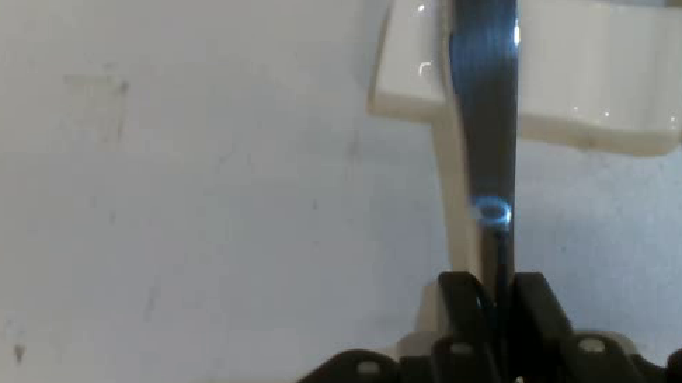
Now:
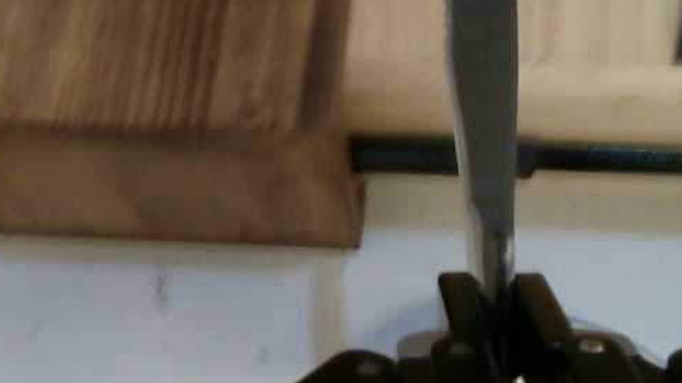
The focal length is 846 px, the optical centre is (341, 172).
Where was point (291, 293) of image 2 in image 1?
out of view
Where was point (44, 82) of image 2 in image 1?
out of view
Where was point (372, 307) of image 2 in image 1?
out of view
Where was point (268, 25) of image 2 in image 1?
out of view
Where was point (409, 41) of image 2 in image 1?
out of view
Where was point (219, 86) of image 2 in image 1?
out of view
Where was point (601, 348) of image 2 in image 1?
on the gripper
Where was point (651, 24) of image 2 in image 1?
out of view
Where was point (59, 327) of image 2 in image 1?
out of view
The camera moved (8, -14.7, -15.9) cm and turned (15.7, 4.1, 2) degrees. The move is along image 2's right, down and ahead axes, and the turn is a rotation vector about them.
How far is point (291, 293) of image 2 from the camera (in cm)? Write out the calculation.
Match in image 1: out of view, so can't triangulate
Depth by eye ≈ 43.8 cm
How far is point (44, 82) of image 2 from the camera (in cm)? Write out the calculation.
Match in image 1: out of view, so can't triangulate
Depth by eye ≈ 34.3 cm
